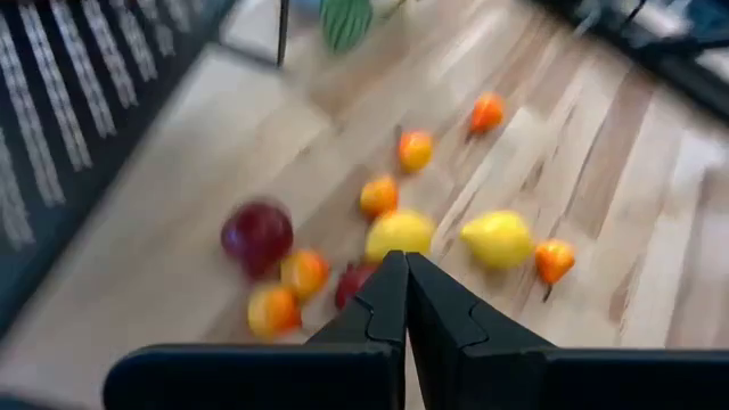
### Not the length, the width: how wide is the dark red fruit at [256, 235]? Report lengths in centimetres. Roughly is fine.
4 cm

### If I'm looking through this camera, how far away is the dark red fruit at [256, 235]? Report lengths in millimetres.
233 mm

